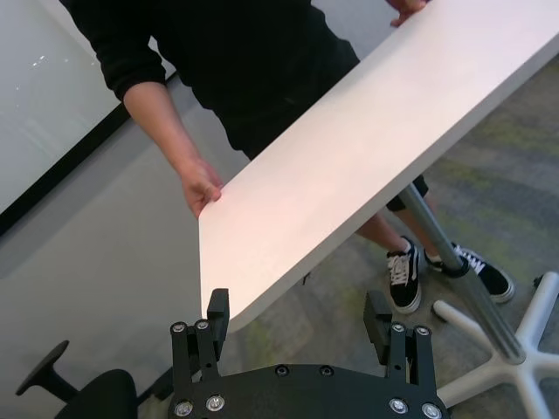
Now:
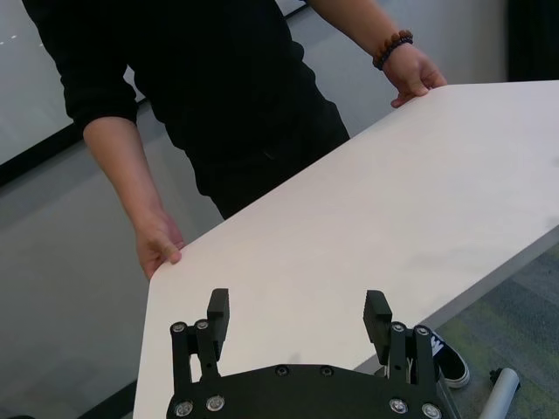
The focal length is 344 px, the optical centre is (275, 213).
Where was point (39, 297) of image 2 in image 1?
[109, 273]
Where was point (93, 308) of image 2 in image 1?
[155, 278]
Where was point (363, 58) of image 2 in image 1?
out of view
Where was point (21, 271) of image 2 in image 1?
[90, 251]
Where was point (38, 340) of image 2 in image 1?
[115, 311]
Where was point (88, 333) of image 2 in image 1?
[155, 302]
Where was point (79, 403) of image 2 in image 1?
[157, 364]
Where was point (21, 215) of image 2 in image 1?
[82, 202]
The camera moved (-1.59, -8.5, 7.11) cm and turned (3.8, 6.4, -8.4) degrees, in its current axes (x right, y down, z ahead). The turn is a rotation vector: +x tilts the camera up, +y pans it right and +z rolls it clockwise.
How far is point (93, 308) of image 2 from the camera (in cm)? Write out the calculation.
Match in image 1: (155, 278)
Lens distortion: small
With the camera's turn undone = (155, 278) rotated by (-3.8, -6.4, 8.4) degrees = (97, 283)
Parallax in y = 283 - 308 = -25 px
Pixels from centre = 283 - 213 = 70 px
Depth = (focal length × move down - pixels from centre × move ahead) / parallax = (344 × (-8.5) - 70 × 7.11) / (-25) = (-2924 - 497.7) / (-25) = -3421.7 / (-25) = 136.9 cm
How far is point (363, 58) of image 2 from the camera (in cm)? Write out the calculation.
Match in image 1: out of view, so can't triangulate
Depth by eye ≈ 133.4 cm
